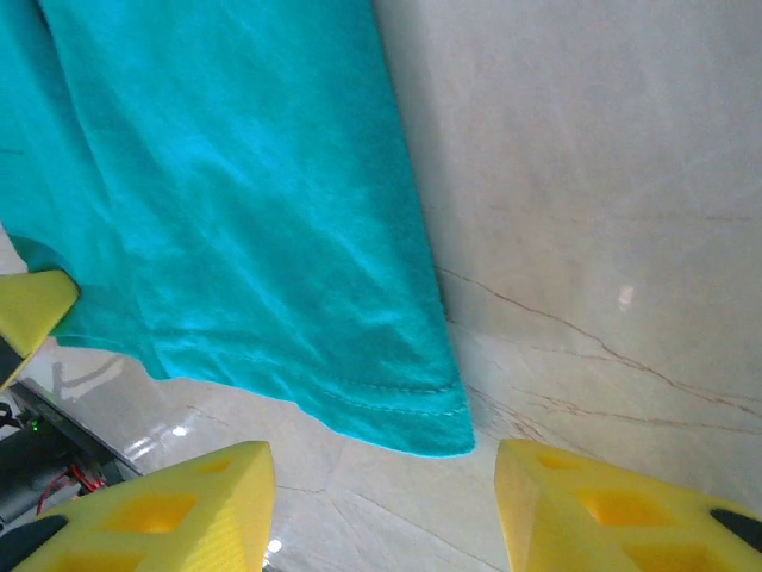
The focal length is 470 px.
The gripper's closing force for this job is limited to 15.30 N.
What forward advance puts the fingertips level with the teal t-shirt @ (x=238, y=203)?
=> 48 millimeters
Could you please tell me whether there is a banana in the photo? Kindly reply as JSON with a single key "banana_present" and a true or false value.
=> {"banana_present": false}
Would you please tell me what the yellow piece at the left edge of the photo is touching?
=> The teal fabric
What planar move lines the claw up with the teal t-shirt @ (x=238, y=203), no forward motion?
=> Left by 36 millimeters; up by 39 millimeters
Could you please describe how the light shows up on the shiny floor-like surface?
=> Small bright reflections of light are visible on the glossy surface.
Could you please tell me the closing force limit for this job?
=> 15.30 N
